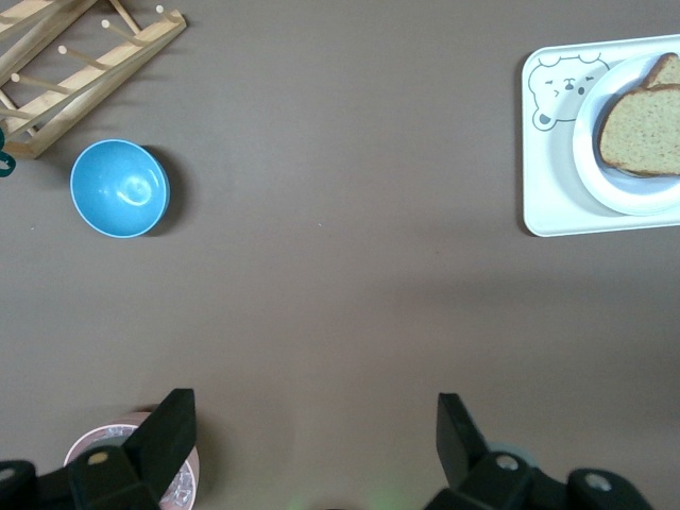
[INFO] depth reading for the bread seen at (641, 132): 21 inches
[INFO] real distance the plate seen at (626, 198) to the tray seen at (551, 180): 5 inches
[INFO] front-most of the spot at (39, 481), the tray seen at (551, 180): the spot at (39, 481)
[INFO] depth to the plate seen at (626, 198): 24 inches
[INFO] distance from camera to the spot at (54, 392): 27 inches
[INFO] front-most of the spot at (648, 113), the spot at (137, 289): the spot at (648, 113)
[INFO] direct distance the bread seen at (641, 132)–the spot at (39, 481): 27 inches
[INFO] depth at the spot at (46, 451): 28 inches
